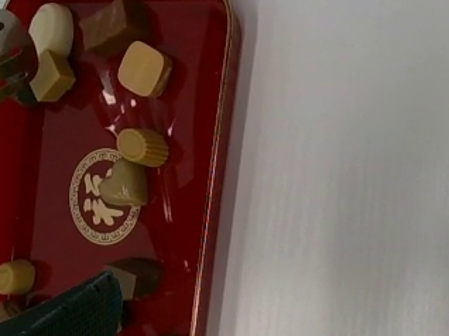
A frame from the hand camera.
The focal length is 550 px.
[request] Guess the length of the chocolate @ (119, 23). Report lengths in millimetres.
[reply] 41 millimetres
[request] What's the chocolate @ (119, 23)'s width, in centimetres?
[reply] 2.3 centimetres
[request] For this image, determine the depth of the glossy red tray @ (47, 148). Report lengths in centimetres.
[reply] 33.6 centimetres
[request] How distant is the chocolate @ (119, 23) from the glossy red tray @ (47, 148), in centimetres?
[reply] 9.7 centimetres
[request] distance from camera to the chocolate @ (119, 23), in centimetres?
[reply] 28.9 centimetres
